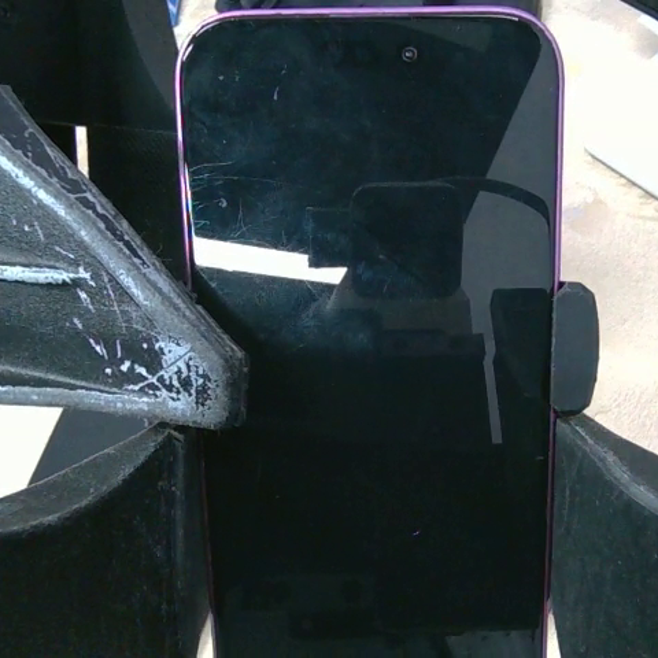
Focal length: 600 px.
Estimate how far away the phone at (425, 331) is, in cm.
11.0
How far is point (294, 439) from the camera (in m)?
0.112
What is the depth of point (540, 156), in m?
0.104
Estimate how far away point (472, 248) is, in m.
0.106
